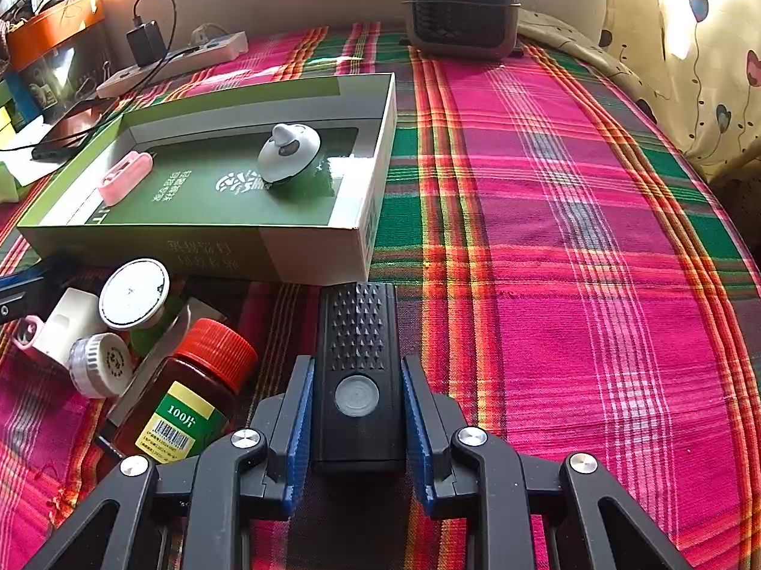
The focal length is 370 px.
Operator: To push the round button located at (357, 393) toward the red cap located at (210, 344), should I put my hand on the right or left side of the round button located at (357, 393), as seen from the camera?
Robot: Right
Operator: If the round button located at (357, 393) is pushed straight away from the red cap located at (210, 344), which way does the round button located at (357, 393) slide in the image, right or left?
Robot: Right
